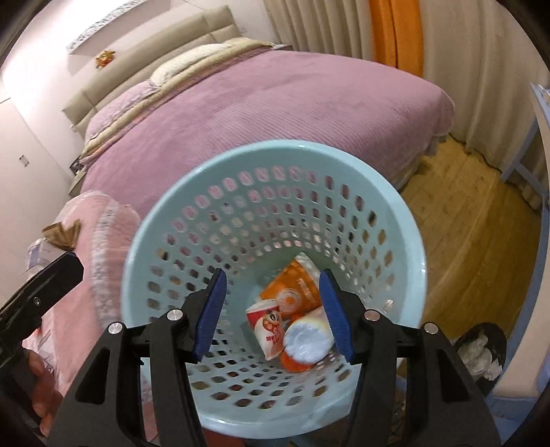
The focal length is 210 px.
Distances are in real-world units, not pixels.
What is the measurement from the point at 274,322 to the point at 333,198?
7.05 inches

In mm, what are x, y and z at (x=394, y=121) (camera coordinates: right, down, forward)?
(351, -297, 495)

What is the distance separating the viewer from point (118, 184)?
68.3cm

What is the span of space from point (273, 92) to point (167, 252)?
0.725m

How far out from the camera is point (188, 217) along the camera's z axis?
0.245 metres

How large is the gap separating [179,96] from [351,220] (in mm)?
1419

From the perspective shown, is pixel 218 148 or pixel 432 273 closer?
pixel 218 148

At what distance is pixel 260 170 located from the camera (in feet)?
0.782

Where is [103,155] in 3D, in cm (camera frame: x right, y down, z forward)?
(-117.9, -46.9, 104.8)

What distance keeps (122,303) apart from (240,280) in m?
0.198

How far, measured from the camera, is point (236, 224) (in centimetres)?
29.7

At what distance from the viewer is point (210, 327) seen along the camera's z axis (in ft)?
0.275

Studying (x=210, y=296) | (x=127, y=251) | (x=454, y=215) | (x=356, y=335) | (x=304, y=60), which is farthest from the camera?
(x=304, y=60)

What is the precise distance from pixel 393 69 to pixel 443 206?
2.292 ft

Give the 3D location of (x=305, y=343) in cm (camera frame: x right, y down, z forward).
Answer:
(3.4, 13.2, 20.5)

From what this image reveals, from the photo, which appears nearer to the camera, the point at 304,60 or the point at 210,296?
the point at 210,296

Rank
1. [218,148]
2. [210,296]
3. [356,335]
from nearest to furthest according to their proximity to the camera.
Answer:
[356,335]
[210,296]
[218,148]

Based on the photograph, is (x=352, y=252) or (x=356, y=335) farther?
(x=352, y=252)

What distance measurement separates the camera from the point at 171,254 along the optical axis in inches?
9.16

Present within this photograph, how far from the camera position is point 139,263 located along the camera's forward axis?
0.624ft

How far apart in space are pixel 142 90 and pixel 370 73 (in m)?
1.477

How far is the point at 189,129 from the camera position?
718mm

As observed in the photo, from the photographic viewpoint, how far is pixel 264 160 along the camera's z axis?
0.745 feet
